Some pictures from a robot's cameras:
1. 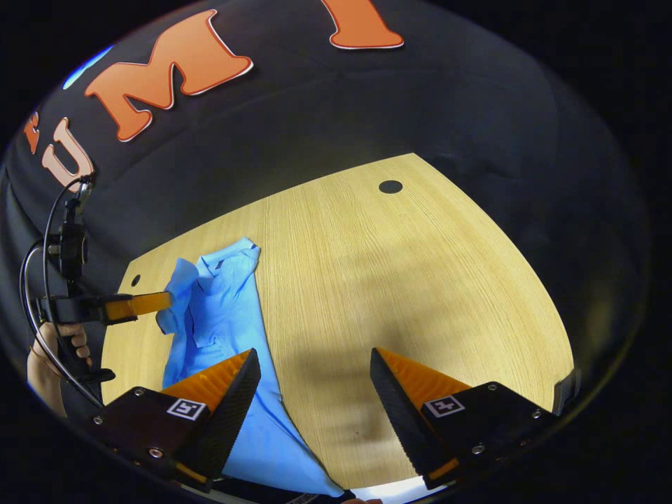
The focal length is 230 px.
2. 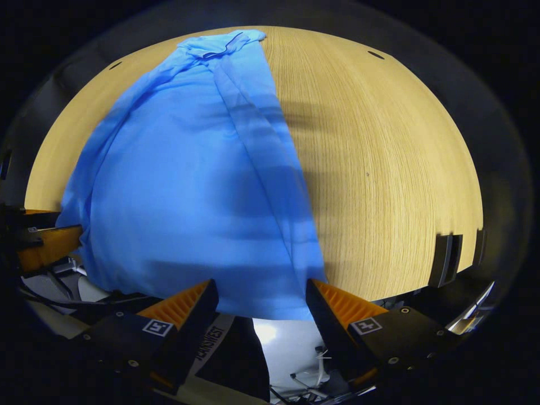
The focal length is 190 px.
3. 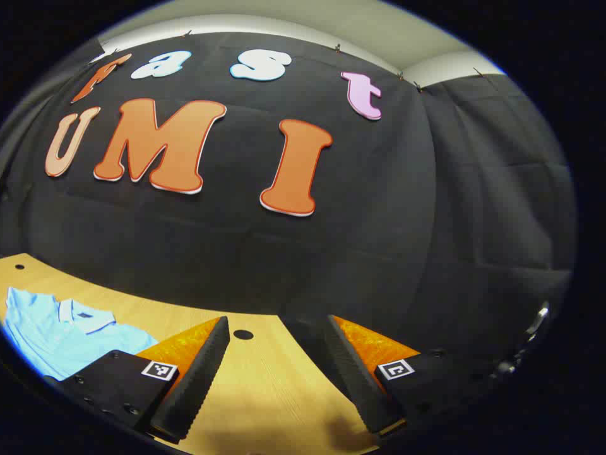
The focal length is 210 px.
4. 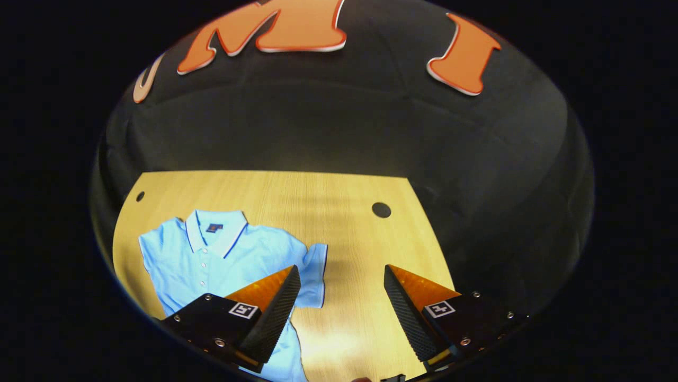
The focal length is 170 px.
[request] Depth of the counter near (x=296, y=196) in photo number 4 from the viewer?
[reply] Close to 41.3 cm.
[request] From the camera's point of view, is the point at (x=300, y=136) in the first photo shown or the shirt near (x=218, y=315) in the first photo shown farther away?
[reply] The point at (x=300, y=136) in the first photo shown sits farther back.
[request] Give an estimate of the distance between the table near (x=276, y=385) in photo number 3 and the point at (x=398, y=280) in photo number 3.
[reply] About 57.4 cm.
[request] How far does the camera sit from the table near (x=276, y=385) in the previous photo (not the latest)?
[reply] The depth is 28.8 cm.
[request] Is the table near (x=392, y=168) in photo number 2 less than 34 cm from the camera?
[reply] Yes
